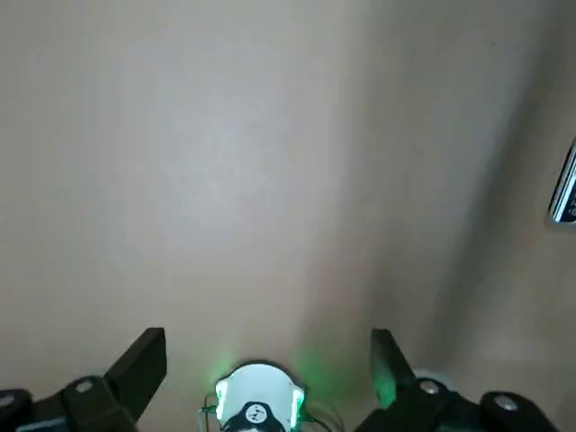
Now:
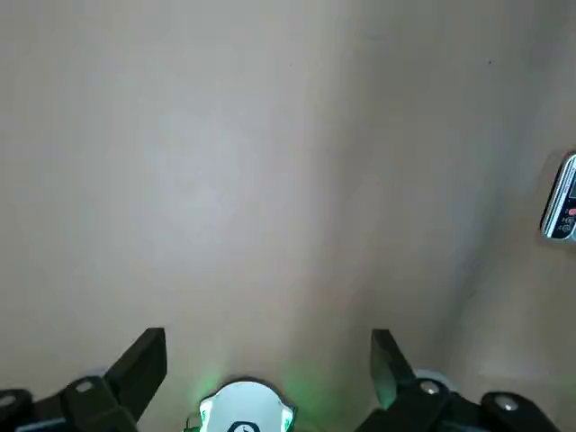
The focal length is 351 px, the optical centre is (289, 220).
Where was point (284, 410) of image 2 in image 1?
[296, 390]
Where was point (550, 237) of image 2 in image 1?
[558, 221]
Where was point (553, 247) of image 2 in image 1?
[562, 231]
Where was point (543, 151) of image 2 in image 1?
[551, 135]
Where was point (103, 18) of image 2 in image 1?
[104, 20]
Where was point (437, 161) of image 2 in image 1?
[440, 149]
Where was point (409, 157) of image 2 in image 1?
[411, 146]
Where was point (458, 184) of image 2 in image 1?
[462, 171]
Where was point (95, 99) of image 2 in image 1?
[102, 100]
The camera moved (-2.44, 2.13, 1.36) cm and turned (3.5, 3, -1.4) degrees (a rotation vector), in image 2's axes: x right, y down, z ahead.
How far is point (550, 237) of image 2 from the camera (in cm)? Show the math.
Match in image 1: (558, 221)
Lens distortion: small
Corrected for the turn = (558, 221) rotated by (-3.5, -3, 1.4) degrees = (530, 248)
Disparity in x = 530 - 550 = -20 px
Pixels from centre = 530 - 289 = 241 px
Depth = (focal length · move right - pixels from centre · move ahead) / disparity = (351 · (-2.44) - 241 · 1.36) / (-20) = (-856.44 - 327.76) / (-20) = -1184.2 / (-20) = 59.2 cm
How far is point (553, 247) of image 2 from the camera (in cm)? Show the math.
Match in image 1: (562, 231)
Lens distortion: small
Corrected for the turn = (562, 231) rotated by (-3.5, -3, 1.4) degrees = (534, 258)
Disparity in x = 534 - 553 = -19 px
Pixels from centre = 534 - 289 = 245 px
Depth = (focal length · move right - pixels from centre · move ahead) / disparity = (351 · (-2.44) - 245 · 1.36) / (-19) = (-856.44 - 333.2) / (-19) = -1189.64 / (-19) = 62.6 cm
